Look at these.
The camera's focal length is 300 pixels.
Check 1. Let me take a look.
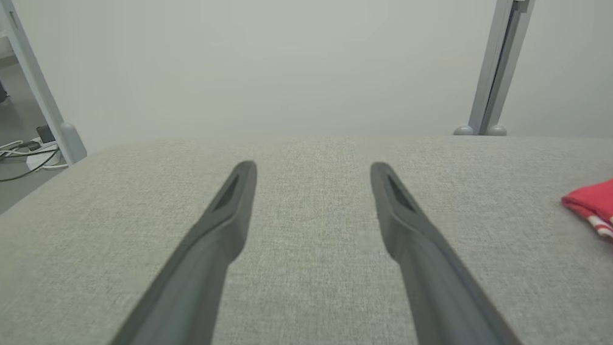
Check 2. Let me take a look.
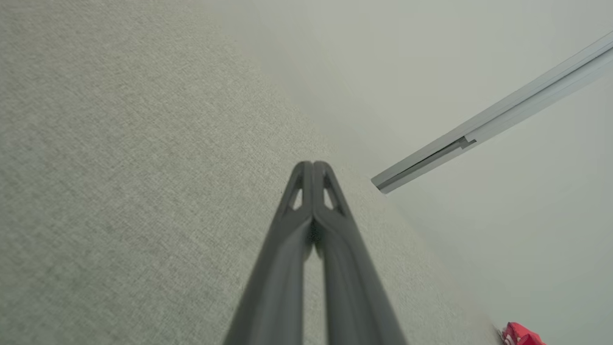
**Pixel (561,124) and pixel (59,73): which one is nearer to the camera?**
pixel (59,73)

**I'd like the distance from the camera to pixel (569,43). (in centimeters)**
approximately 53.3 centimetres

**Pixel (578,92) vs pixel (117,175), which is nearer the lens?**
pixel (117,175)

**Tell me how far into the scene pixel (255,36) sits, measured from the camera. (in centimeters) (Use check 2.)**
approximately 68.5 centimetres

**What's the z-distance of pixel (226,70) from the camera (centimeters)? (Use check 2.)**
approximately 33.1 centimetres

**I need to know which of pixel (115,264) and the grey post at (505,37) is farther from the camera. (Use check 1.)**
the grey post at (505,37)

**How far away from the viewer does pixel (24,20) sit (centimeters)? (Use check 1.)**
approximately 63.2 centimetres

